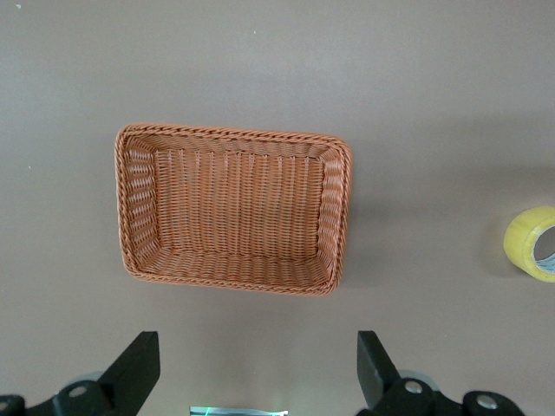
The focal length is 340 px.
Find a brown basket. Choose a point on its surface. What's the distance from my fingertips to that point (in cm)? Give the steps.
Where the fingertips would meet: pixel (259, 338), depth: about 16.4 cm
Brown basket: pixel (234, 133), depth: about 45.0 cm
Forward = object depth - fingertip depth = 45.0 - 16.4 = 28.6 cm
Right of the fingertips: about -5.1 cm
Down from the fingertips: about -16.7 cm
Distance = sqrt(forward^2 + right^2 + down^2) = sqrt(28.6^2 + (-5.1)^2 + (-16.7)^2) = 33.5 cm
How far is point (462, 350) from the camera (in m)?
0.601
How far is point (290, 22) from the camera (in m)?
0.482
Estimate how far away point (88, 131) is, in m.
0.538
